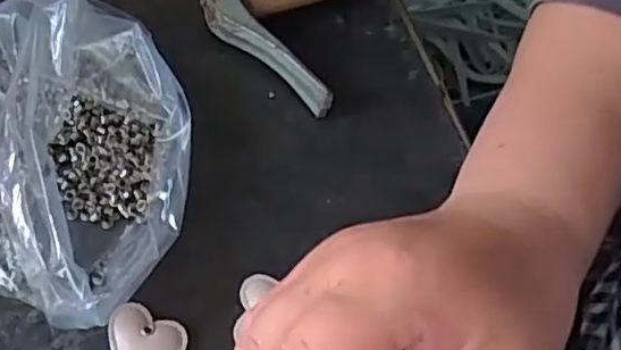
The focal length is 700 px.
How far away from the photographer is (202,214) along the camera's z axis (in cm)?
33.4

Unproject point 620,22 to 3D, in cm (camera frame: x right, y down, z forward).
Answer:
(12.9, -6.6, 32.3)

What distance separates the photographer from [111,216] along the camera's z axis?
1.068ft

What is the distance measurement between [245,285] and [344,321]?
12.1cm

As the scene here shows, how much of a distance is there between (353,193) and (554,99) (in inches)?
3.87

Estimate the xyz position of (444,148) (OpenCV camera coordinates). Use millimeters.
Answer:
(66, -14, 371)

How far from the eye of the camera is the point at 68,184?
0.330 metres

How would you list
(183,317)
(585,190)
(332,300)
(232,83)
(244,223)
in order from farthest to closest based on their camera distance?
(232,83)
(244,223)
(183,317)
(585,190)
(332,300)

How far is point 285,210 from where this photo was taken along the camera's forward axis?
13.58 inches

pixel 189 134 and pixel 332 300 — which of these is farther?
pixel 189 134

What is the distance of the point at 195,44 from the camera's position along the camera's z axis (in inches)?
15.21

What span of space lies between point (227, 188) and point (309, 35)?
0.105 meters

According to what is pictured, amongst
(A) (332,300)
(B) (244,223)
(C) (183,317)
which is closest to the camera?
(A) (332,300)

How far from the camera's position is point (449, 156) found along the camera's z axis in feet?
1.213

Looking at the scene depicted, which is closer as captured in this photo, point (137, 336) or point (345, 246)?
point (345, 246)

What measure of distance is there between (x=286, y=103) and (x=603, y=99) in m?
0.145

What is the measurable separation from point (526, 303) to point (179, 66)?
0.225 meters

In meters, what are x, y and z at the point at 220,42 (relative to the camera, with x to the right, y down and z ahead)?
(-0.050, -0.074, 0.385)

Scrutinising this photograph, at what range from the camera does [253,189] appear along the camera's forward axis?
1.140 ft

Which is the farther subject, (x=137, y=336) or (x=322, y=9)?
(x=322, y=9)

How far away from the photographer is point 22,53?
326mm

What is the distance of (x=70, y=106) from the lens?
34.3 cm

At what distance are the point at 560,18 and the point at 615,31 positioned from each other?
2.6 centimetres
